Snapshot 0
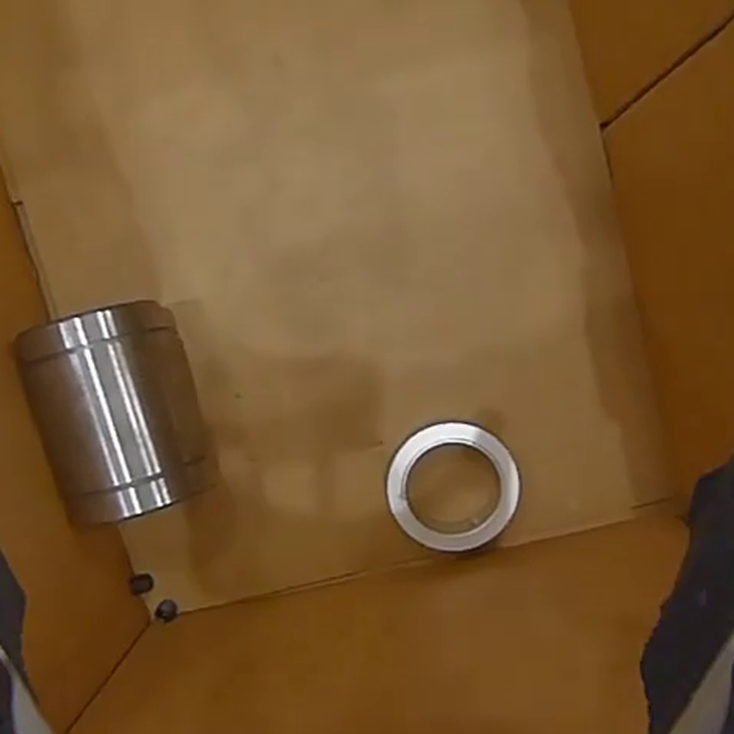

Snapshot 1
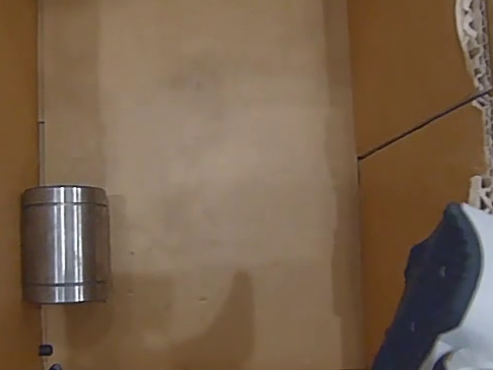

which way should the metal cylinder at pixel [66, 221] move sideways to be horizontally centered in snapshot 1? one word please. right
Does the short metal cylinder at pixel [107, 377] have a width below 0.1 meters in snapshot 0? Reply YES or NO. YES.
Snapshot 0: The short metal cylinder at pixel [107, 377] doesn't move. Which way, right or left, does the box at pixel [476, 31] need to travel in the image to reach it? left
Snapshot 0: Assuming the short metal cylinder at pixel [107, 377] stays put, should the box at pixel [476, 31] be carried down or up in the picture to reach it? down
